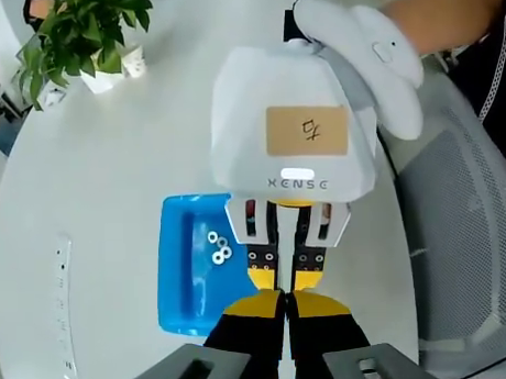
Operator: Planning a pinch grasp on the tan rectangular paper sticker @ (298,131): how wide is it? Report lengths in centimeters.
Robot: 1.5 centimeters.
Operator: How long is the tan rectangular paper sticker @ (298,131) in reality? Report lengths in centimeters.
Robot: 2.4 centimeters.
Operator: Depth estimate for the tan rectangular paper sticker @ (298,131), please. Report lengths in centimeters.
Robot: 6.7 centimeters.
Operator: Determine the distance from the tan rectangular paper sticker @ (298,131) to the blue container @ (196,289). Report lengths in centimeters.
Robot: 27.8 centimeters.
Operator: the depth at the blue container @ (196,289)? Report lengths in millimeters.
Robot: 268 millimeters.
